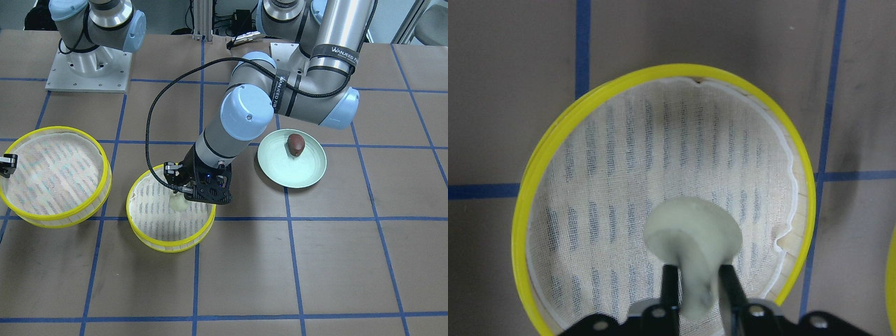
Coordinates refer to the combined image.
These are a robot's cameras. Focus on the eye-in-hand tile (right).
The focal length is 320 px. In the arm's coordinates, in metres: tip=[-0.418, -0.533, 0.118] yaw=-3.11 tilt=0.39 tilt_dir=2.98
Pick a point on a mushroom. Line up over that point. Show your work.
Mushroom: pixel (694, 241)
Spot straight below the gripper: (698, 285)
Offset right in the picture ≈ -0.001 m
Offset up in the picture ≈ 0.022 m
Picture right, in the arm's axes = (cos(yaw), sin(yaw)) = (cos(-3.11), sin(-3.11)) = (-1.000, -0.032)
Picture up, in the arm's axes = (-sin(yaw), cos(yaw)) = (0.032, -1.000)
Move = offset right × picture right + offset up × picture up = -0.001 × (-1.000, -0.032) + 0.022 × (0.032, -1.000) = (0.002, -0.022) m
New position = tip + move = (-0.418, -0.533) + (0.002, -0.022) = (-0.416, -0.555) m
Length of the move = √(0.002² + (-0.022)²) = 0.022 m
Lined up before the move (within 0.02 m)? 0.022 ≥ 0.02, so no
